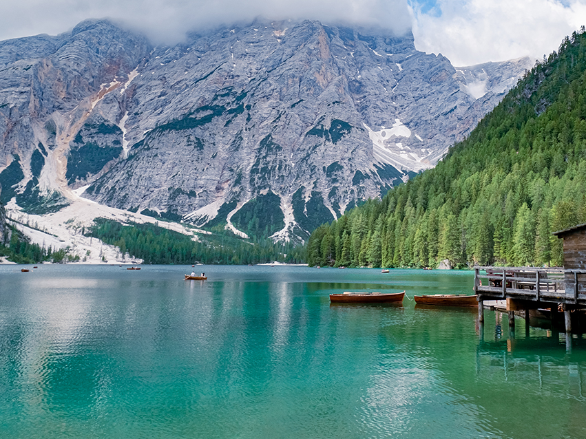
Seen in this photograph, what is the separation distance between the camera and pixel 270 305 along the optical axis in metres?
62.5

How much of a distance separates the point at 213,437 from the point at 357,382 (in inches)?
386

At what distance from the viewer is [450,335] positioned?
3840 cm

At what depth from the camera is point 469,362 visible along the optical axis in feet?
93.0

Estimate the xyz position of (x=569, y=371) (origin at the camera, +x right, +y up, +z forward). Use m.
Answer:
(15.82, -8.70, 25.70)

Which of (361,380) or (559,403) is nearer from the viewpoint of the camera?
(559,403)

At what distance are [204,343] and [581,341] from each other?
1148 inches

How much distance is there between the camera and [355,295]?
64.6 m

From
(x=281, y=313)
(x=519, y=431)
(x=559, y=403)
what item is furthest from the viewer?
(x=281, y=313)

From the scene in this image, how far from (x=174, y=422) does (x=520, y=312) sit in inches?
1453

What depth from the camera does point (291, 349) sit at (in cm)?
3400

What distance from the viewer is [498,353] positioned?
3094 cm

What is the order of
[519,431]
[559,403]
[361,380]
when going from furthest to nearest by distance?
[361,380] > [559,403] > [519,431]

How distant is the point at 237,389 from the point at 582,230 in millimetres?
25962

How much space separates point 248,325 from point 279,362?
1625 cm

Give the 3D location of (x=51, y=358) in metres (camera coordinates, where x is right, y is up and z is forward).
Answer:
(-15.89, -9.23, 31.23)

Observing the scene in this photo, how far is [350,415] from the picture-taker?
19.4 m

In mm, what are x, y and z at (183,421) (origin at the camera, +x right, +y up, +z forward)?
(-4433, -8235, 18981)

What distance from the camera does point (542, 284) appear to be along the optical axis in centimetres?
3586

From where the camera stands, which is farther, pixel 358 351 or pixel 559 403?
pixel 358 351

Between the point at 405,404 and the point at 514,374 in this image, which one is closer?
the point at 405,404

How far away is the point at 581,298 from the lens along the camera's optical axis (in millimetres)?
30732

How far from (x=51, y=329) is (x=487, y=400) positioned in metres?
38.0
